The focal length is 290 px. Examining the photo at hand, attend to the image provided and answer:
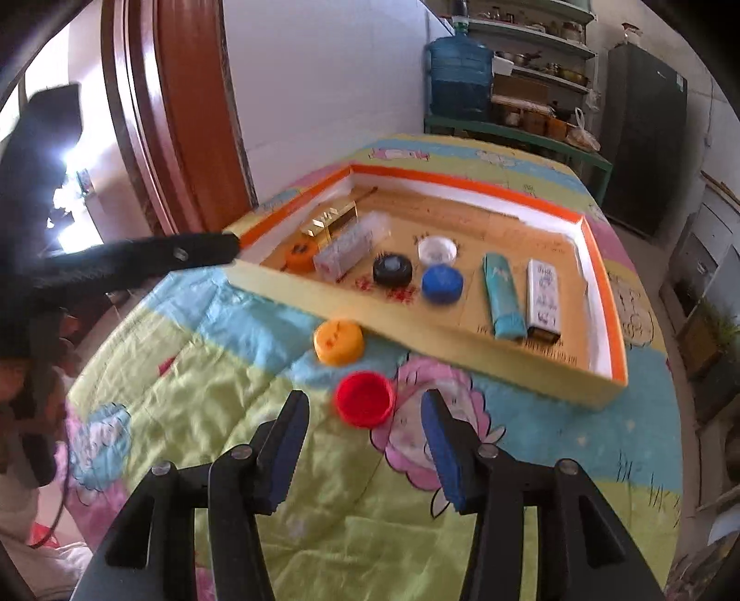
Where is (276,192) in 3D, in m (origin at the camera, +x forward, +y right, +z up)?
(0.373, -0.132, 0.192)

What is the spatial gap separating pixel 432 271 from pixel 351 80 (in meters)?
0.519

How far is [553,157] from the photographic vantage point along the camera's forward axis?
141.3 cm

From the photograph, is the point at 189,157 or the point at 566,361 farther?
the point at 189,157

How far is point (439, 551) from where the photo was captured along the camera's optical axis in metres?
0.094

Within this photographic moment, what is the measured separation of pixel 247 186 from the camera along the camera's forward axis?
322 millimetres

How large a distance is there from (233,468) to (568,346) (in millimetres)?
203

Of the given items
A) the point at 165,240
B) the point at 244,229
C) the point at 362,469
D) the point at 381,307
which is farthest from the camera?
the point at 244,229

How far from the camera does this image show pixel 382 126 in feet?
2.015

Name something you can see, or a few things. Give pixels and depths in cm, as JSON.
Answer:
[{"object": "red cap", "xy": [365, 405], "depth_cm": 14.4}, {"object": "tray wall", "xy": [416, 333], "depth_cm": 15.6}, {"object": "yellow cap", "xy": [338, 342], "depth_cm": 16.4}]

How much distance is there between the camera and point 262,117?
289 mm

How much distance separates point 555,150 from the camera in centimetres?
76.1

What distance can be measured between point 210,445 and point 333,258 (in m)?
0.152

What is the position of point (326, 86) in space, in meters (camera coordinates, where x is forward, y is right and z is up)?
(0.371, -0.070, 0.419)

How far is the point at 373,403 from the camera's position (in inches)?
5.67

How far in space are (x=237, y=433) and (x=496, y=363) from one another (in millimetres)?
148

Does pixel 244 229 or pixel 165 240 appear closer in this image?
pixel 165 240

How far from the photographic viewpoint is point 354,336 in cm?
16.6
